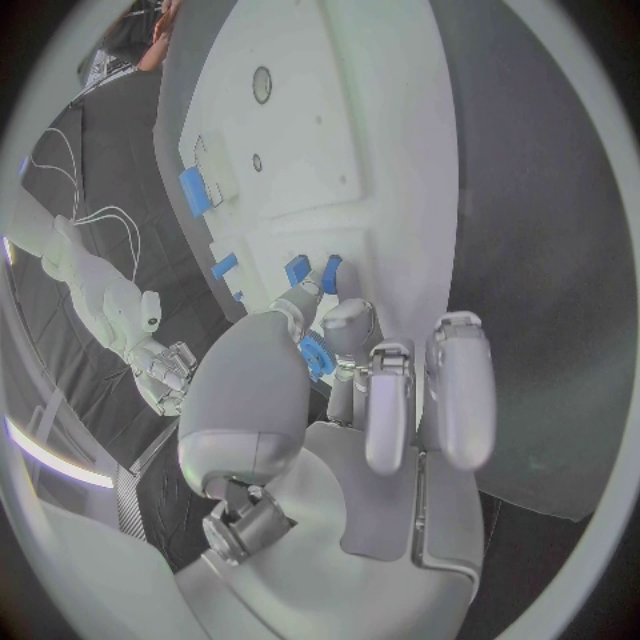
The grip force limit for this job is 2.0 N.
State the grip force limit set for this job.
The grip force limit is 2.0 N.
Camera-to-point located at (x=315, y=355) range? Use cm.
around 22.2 cm
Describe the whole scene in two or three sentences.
A pale robot hand with jointed fingers reaches toward a white panel that has several blue parts on it. Another pale robot arm and hand is visible on the left against dark fabric. The view is wide and distorted, with a pale circular rim around it.
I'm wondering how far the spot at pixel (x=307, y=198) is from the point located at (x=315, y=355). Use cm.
around 15.0 cm
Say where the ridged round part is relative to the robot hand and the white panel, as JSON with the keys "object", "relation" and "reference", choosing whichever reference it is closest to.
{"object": "ridged round part", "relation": "next to", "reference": "robot hand"}
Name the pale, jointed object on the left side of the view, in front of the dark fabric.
A robot arm with a hand
